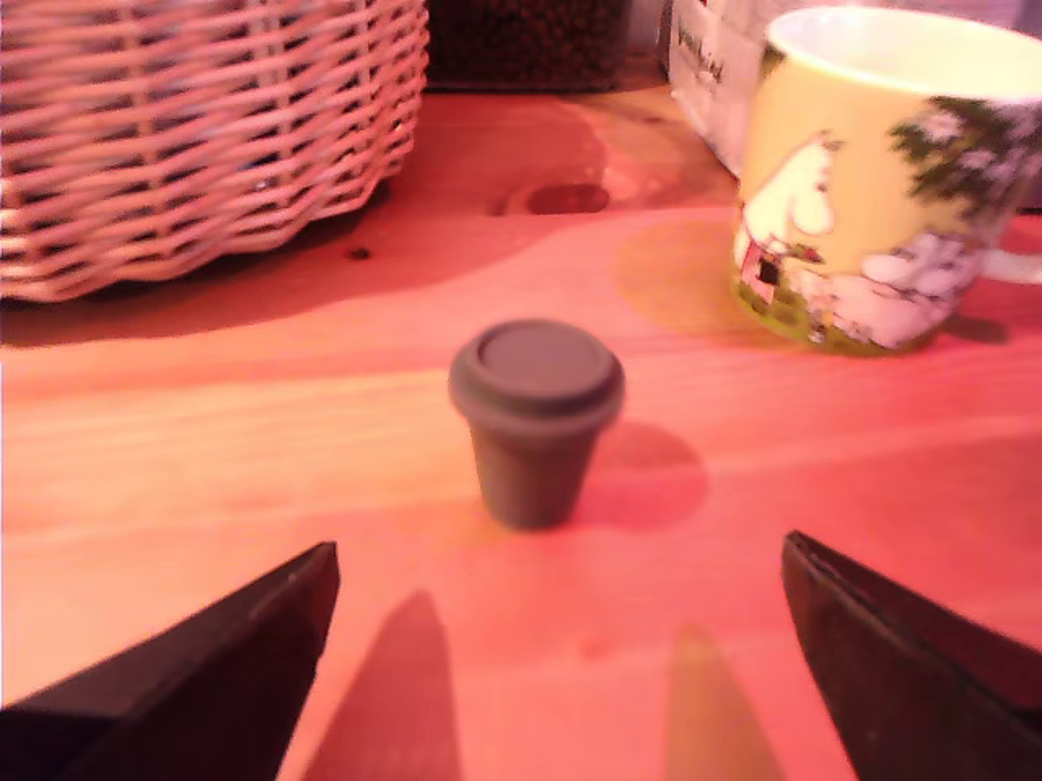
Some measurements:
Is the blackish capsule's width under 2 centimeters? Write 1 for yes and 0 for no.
0

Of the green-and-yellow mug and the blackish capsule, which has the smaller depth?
the blackish capsule

